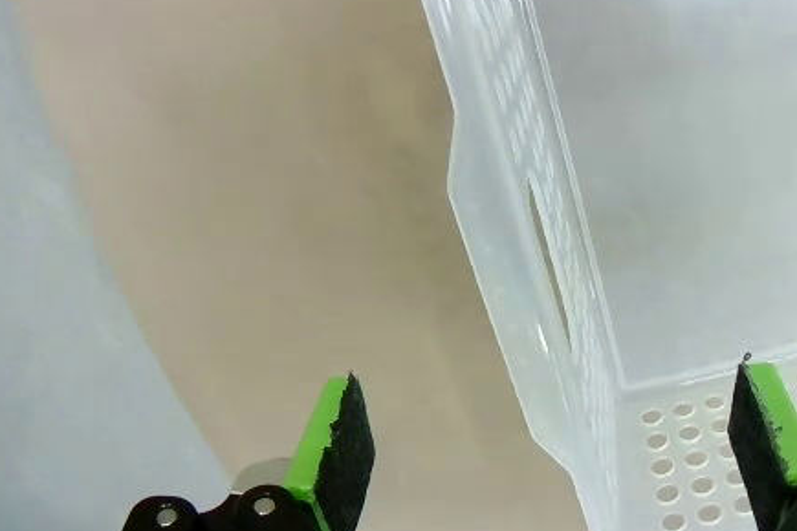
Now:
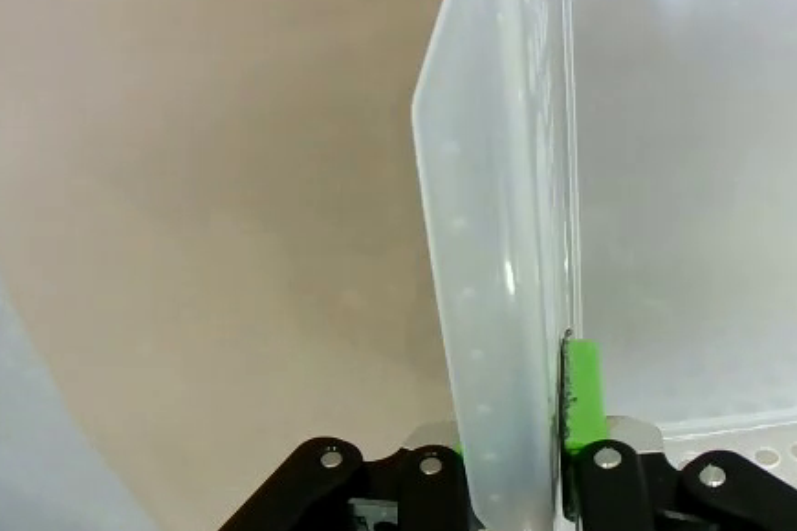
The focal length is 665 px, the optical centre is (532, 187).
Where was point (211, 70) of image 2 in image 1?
[331, 120]
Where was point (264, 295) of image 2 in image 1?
[370, 294]
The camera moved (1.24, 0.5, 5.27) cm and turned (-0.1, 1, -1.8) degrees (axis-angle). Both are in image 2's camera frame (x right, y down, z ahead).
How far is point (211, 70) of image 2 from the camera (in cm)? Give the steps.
In image 1: (331, 120)
Lens distortion: too large to triangulate
Depth ≈ 14.8 cm
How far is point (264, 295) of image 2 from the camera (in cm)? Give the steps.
In image 1: (370, 294)
Lens distortion: too large to triangulate
Depth ≈ 17.3 cm
